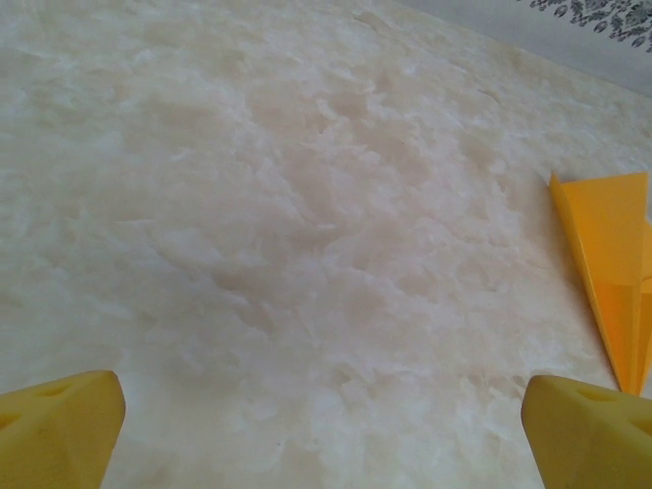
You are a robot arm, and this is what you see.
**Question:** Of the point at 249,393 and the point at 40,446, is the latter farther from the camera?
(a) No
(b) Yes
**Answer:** a

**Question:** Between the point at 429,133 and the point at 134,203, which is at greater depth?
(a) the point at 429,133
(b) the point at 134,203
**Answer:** a

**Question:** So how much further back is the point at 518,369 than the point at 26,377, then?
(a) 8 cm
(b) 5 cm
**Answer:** a

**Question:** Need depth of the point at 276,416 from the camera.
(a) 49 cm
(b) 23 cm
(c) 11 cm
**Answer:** b

